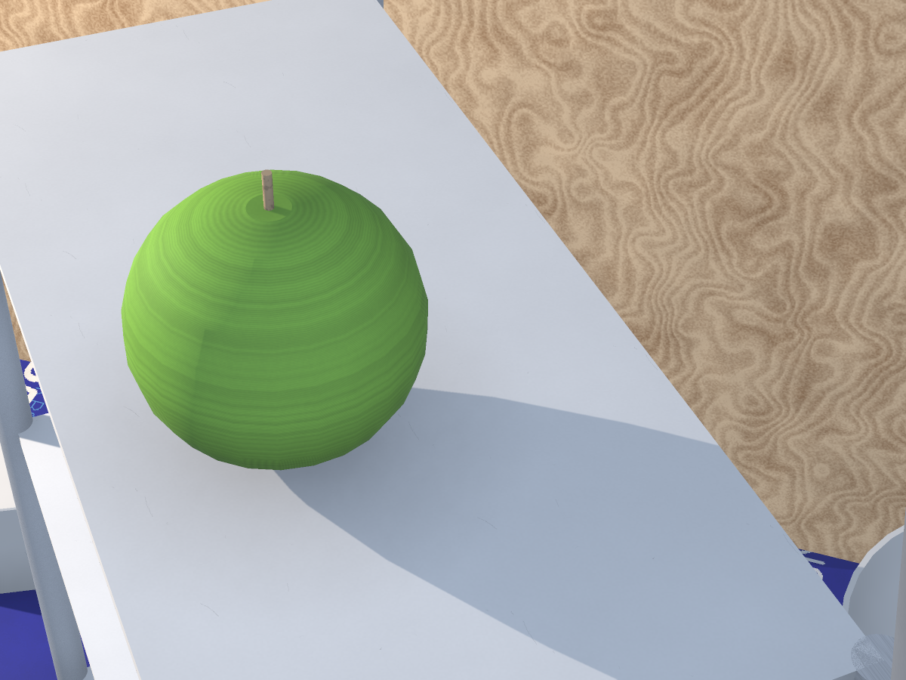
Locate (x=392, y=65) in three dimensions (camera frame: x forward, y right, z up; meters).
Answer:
(0.555, -0.022, 0.097)

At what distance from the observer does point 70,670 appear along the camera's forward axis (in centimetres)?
77.1

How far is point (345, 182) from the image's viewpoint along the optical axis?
503mm

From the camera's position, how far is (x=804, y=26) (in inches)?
40.25

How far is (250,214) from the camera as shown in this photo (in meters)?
0.37

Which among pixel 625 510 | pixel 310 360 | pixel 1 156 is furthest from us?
pixel 1 156

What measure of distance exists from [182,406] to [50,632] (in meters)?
0.42

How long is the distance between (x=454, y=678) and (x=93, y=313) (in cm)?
16.3

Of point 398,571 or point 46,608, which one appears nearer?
point 398,571

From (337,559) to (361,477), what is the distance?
2.8 centimetres

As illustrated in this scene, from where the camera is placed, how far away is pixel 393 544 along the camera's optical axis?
0.39 metres

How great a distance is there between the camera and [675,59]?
106.7 cm

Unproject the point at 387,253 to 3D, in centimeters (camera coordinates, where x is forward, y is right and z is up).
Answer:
(37.9, -1.6, 2.1)

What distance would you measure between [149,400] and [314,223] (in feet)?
0.20

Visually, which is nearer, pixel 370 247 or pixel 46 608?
pixel 370 247

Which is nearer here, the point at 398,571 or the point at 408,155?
the point at 398,571

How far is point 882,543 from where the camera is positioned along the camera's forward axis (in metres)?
0.79

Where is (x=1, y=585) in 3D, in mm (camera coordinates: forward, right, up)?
(822, -237, -129)

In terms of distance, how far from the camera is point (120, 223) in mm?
484

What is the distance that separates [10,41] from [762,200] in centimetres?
60.0

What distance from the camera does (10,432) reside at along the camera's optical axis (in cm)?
66.0

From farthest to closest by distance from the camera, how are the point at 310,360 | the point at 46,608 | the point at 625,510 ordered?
the point at 46,608
the point at 625,510
the point at 310,360

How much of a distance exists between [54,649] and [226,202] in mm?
447
